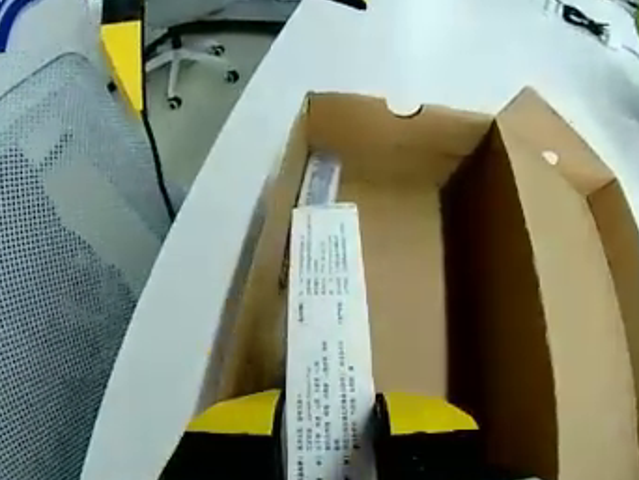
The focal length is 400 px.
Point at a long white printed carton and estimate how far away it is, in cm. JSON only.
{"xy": [327, 340], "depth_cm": 12.6}
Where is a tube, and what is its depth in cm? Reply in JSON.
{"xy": [316, 182], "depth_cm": 31.4}
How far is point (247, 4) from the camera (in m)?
2.21
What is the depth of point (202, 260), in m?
0.30
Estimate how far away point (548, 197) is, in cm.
26.9
